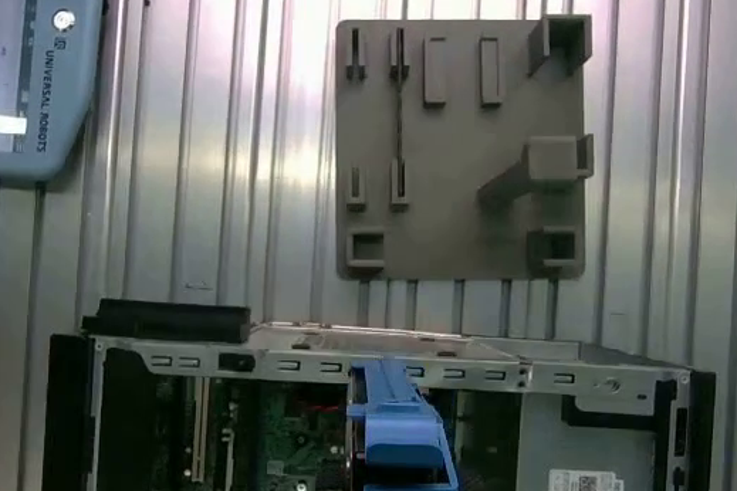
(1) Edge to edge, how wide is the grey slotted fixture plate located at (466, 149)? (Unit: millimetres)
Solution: 201 mm
